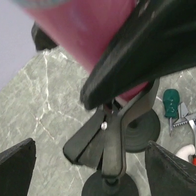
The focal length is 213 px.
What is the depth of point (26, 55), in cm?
57.3
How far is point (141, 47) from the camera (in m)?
0.070
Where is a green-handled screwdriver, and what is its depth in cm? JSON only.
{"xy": [171, 101], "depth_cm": 42.3}
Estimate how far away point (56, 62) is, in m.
0.558
